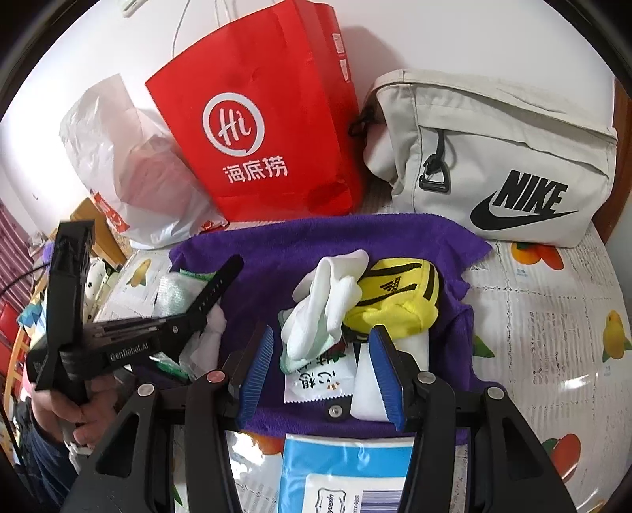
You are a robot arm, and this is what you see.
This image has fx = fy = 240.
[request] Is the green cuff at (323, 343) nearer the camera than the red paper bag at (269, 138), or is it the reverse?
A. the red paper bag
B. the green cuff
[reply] B.
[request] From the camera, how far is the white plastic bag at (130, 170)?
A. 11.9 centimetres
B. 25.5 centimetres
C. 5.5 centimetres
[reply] B.
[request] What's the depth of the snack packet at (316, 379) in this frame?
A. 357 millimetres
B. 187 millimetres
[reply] B.
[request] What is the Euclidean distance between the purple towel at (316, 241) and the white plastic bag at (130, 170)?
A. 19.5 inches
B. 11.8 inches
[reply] B.
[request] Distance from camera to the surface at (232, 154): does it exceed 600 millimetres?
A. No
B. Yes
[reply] A.
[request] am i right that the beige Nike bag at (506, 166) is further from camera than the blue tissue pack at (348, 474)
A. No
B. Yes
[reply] B.
